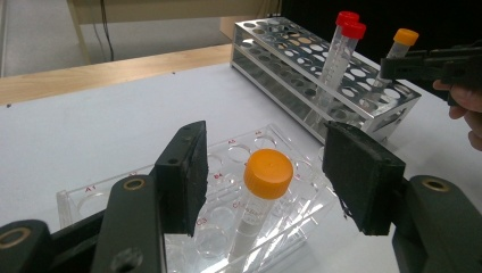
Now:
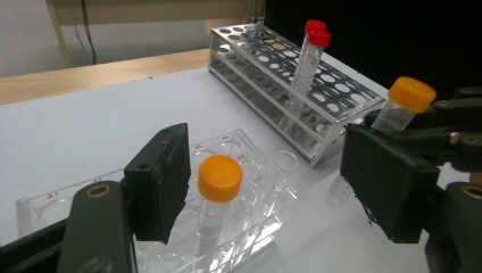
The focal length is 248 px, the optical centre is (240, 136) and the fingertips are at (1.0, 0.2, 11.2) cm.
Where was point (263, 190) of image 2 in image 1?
[301, 187]
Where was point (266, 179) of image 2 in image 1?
[304, 176]
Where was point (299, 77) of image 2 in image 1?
[329, 72]
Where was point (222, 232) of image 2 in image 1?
[261, 230]
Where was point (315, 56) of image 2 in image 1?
[348, 49]
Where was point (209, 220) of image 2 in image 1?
[252, 217]
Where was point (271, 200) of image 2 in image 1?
[310, 198]
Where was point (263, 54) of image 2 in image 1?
[287, 48]
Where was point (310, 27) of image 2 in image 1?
[343, 19]
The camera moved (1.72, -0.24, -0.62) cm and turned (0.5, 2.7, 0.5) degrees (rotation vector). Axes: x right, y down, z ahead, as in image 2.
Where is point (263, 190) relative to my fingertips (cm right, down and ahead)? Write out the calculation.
Same point in image 1: (301, 187)
Lens distortion: small
Corrected for the turn = (301, 187) rotated by (-0.5, -2.7, -0.5) degrees = (289, 188)
Parallax in x = 289 - 263 = 26 px
Pixels from centre = 289 - 240 = 49 px
Depth = (focal length * move right - pixels from centre * move ahead) / parallax = (248 * 1.72 - 49 * (-0.62)) / 26 = (426.56 - (-30.38)) / 26 = 456.94 / 26 = 17.6 cm
Right of the camera = (x - centre x) * depth / focal length = (263 - 240) * 17.6 / 248 = 1.6 cm
Down from the camera = (y - centre y) * depth / focal length = (190 - 136) * 17.6 / 248 = 3.8 cm
From the fingertips = (right, down, depth) - fingertips = (1.6, 3.8, 17.6) - (1.0, 0.2, 11.2) = (0.6, 3.6, 6.4) cm
Between the fingers? no
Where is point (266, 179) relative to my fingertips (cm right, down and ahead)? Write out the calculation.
Same point in image 1: (304, 176)
Lens distortion: small
Corrected for the turn = (304, 176) rotated by (-0.5, -2.7, -0.5) degrees = (292, 177)
Parallax in x = 292 - 266 = 26 px
Pixels from centre = 292 - 240 = 52 px
Depth = (focal length * move right - pixels from centre * move ahead) / parallax = (248 * 1.72 - 52 * (-0.62)) / 26 = (426.56 - (-32.24)) / 26 = 458.8 / 26 = 17.6 cm
Right of the camera = (x - centre x) * depth / focal length = (266 - 240) * 17.6 / 248 = 1.8 cm
Down from the camera = (y - centre y) * depth / focal length = (179 - 136) * 17.6 / 248 = 3.1 cm
From the fingertips = (right, down, depth) - fingertips = (1.8, 3.1, 17.6) - (1.0, 0.2, 11.2) = (0.8, 2.9, 6.4) cm
Between the fingers? no
